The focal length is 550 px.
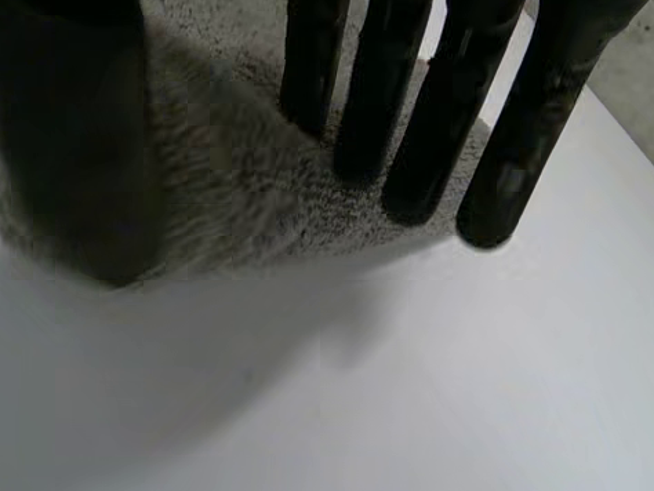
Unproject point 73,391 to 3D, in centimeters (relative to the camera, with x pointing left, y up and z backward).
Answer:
(5.9, -3.4, -12.4)

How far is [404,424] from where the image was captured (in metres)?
0.182

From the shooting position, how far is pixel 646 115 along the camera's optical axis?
24.03 inches

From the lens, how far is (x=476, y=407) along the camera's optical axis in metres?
0.209

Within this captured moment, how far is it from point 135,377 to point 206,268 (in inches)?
1.64

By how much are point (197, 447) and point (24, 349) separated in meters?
0.047

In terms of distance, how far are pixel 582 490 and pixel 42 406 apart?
0.686 ft

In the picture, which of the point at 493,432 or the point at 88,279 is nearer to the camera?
the point at 88,279

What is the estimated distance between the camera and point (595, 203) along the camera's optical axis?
412 mm

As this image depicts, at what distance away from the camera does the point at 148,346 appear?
0.141m

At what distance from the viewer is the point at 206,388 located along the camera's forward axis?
144 mm

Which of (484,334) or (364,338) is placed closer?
(364,338)

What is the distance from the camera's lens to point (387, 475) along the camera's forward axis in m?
0.166

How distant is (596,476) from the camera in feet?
0.767

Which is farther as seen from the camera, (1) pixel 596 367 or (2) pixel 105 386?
(1) pixel 596 367

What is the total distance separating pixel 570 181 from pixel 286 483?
0.339m

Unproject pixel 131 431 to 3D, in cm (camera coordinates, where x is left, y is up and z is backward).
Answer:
(4.6, -4.4, -12.7)

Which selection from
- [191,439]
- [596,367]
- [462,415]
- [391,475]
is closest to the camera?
[191,439]

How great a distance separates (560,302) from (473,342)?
0.091 m

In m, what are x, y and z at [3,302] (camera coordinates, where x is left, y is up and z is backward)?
(0.076, -0.013, -0.125)

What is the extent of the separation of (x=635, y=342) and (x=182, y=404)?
28.9 cm

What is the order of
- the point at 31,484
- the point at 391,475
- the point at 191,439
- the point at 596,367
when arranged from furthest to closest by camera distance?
1. the point at 596,367
2. the point at 391,475
3. the point at 191,439
4. the point at 31,484

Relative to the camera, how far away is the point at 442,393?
20.1cm
